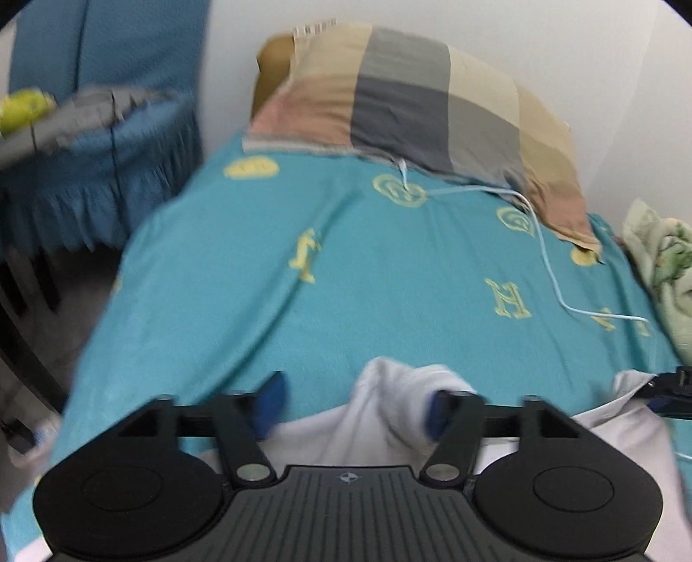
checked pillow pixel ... <411, 95>
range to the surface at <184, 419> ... 81mm
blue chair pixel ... <108, 143>
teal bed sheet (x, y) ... <346, 281>
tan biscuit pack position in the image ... not in frame
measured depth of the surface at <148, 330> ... 146mm
